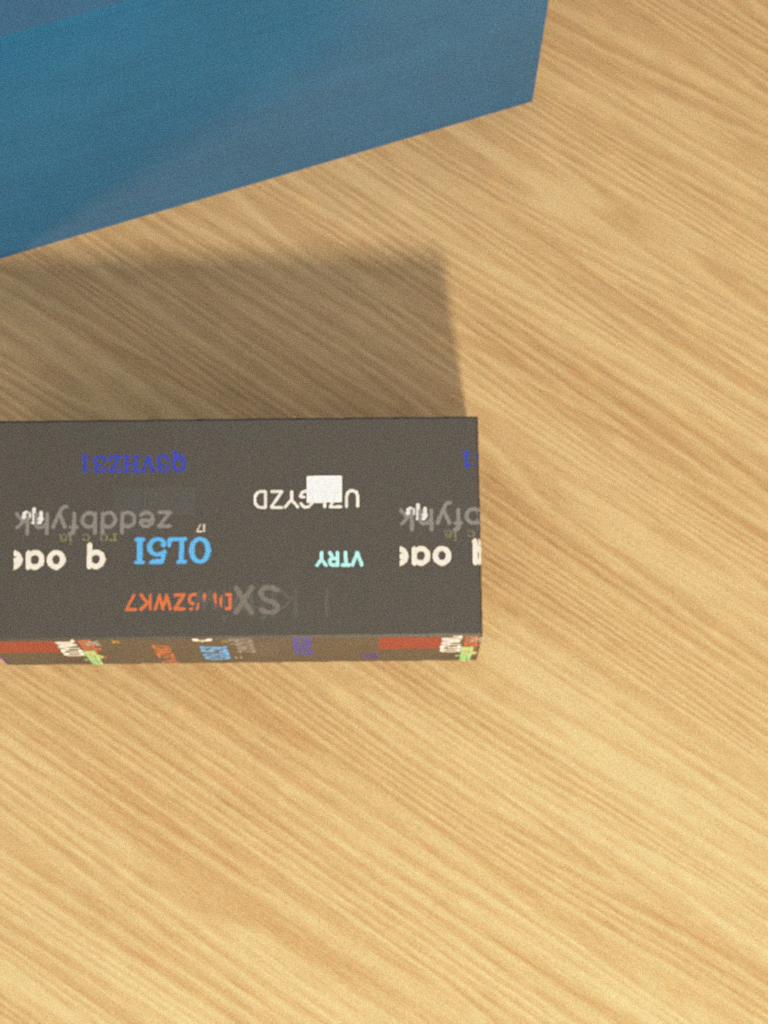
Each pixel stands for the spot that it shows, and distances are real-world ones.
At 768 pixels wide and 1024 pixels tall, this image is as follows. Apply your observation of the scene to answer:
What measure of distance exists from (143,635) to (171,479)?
56 mm

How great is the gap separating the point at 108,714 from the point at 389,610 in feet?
0.381

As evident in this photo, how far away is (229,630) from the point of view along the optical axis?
0.755 meters

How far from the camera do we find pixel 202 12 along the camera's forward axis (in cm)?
70.2

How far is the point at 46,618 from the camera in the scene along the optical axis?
0.756 metres

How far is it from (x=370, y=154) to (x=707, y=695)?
0.242m

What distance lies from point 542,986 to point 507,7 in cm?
34.1

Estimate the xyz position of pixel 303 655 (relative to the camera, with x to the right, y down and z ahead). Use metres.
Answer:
(-0.029, 0.051, 0.789)

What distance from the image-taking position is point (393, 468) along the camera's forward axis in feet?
2.523

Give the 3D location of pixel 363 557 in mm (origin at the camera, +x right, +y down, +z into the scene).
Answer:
(-7, 16, 762)

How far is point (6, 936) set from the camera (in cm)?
78.0

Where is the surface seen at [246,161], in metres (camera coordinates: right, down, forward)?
(-0.051, -0.130, 0.825)

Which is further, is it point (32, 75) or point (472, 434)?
point (472, 434)

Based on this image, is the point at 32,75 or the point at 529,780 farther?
the point at 529,780

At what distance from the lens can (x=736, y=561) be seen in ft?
2.665

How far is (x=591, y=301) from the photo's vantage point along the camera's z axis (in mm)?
836

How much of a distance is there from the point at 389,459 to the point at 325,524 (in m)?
0.032

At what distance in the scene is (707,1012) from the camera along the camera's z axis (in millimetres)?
774

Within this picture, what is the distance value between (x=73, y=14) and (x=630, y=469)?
0.271 metres

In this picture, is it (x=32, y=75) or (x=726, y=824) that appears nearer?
(x=32, y=75)

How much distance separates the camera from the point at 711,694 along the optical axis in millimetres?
801
